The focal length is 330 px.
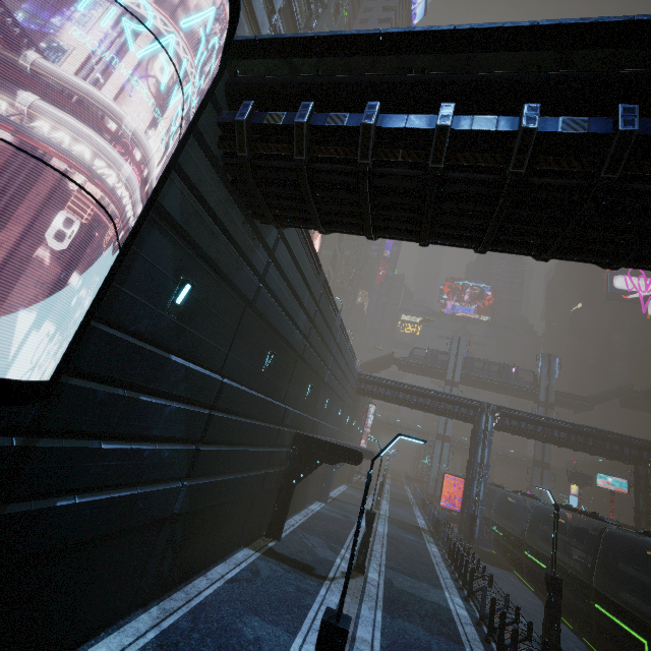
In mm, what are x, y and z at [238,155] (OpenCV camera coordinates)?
(-1872, -3668, 7008)

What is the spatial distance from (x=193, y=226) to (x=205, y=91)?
2.49m

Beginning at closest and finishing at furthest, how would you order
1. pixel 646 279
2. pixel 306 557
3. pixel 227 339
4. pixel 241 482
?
pixel 227 339
pixel 241 482
pixel 306 557
pixel 646 279

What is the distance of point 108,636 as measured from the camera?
7.02 meters

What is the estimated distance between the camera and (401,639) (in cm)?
1023

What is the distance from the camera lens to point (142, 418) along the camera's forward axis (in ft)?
21.9

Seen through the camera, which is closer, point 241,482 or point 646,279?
point 241,482

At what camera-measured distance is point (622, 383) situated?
250 ft

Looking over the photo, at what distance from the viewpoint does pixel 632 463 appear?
28.5m

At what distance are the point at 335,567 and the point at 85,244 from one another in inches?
616

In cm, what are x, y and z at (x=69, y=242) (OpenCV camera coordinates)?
(-384, -124, 488)

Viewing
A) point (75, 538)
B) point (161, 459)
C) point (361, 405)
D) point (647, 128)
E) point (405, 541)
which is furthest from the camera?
point (361, 405)

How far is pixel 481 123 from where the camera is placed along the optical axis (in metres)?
5.60

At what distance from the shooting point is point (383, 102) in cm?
622

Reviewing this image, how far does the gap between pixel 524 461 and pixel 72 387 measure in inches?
3406

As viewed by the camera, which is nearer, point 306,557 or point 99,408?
point 99,408

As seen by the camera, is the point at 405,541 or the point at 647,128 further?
the point at 405,541

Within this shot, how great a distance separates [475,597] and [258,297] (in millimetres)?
16911

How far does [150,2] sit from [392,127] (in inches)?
170

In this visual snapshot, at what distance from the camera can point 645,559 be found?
14633 millimetres

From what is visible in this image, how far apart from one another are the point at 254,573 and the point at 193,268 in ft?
36.2

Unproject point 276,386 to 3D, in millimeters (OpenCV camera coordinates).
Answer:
(-2085, 2558, 13758)

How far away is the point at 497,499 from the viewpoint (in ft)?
99.2
